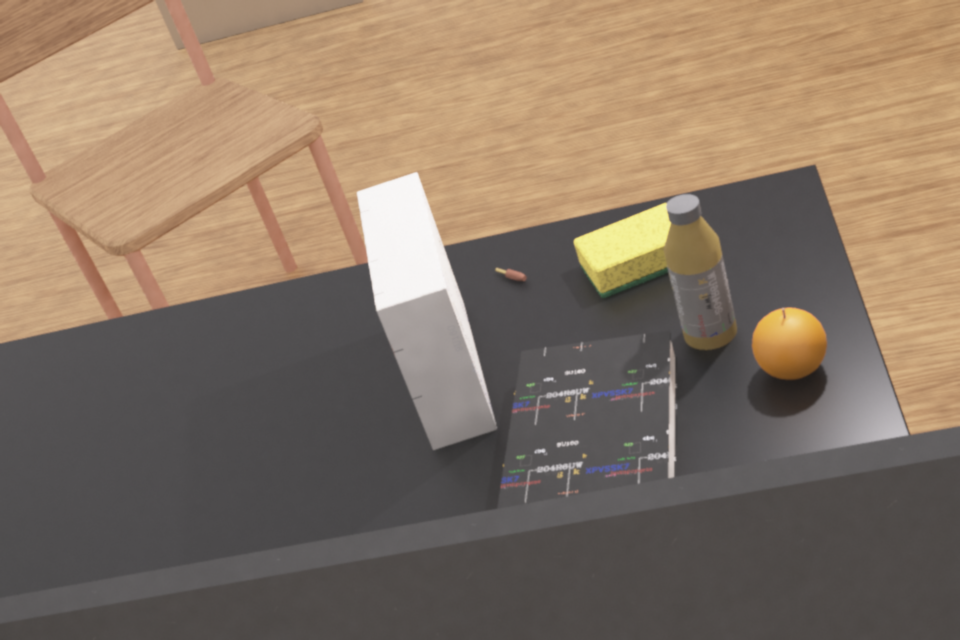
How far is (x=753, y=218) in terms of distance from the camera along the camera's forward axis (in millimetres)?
1387

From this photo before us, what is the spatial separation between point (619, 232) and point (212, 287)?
65.21 inches

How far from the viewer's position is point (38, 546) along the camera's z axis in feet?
4.206

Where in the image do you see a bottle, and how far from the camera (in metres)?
(698,276), 1.187 metres

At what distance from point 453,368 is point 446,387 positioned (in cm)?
2.2

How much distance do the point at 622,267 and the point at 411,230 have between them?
0.781 feet

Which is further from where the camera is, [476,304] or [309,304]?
[309,304]

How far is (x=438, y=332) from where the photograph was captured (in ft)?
3.798

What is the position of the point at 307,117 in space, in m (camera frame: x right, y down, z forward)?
(-0.305, -0.358, 2.308)

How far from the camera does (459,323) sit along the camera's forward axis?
1166mm

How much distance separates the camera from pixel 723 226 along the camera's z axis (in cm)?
139.1

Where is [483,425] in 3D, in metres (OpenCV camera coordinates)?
(0.003, 0.099, 1.224)

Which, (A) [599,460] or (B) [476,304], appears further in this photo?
(B) [476,304]

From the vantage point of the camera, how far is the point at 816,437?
3.636ft

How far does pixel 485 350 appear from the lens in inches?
52.50

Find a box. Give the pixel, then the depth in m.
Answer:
(424, 312), 1.144 m

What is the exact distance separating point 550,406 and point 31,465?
0.588 m

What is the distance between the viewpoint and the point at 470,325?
4.512 feet
